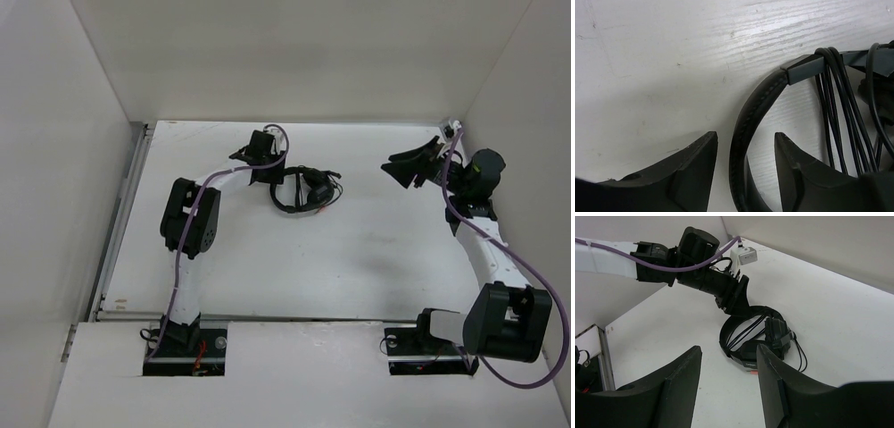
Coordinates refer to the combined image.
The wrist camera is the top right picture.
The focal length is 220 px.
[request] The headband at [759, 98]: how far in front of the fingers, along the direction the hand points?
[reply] 0.5 inches
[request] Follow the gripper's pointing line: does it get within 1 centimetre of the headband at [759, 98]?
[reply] no
